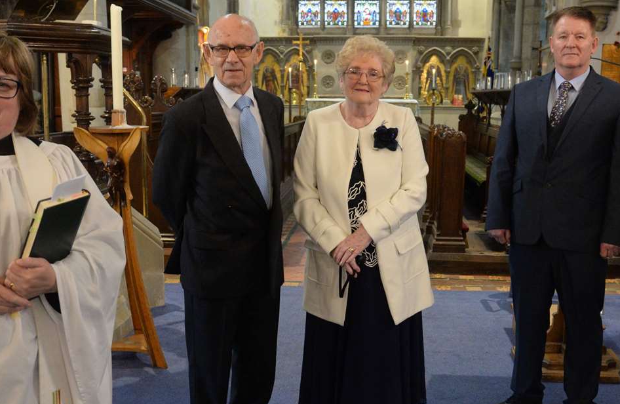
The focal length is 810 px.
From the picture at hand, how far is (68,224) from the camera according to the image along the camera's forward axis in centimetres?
167

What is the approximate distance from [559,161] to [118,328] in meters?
2.37

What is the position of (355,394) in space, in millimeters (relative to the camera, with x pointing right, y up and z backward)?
(158, -666, -2783)

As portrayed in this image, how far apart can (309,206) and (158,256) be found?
2362 millimetres

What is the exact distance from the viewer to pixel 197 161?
265cm

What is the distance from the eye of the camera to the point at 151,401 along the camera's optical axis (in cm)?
346

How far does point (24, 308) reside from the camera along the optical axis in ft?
5.58

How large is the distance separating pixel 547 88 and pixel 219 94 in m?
1.29

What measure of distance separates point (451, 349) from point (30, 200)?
2915 mm

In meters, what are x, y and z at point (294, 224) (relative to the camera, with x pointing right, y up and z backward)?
(-0.15, -0.22, -7.94)

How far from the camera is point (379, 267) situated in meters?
2.73

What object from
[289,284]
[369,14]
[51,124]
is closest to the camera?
[289,284]

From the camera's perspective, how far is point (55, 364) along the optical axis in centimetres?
174

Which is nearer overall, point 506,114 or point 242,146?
point 242,146

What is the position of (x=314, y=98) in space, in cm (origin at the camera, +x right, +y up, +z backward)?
(9, 204, -1636)

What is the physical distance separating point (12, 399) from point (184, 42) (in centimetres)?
960

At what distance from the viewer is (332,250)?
266cm

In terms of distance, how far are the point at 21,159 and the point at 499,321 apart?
350cm

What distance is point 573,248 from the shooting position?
3.03 m

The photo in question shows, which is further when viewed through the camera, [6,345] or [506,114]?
[506,114]

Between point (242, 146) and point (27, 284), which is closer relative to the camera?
point (27, 284)

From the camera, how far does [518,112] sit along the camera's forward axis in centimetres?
321

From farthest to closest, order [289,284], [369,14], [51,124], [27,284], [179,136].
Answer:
[369,14] → [51,124] → [289,284] → [179,136] → [27,284]
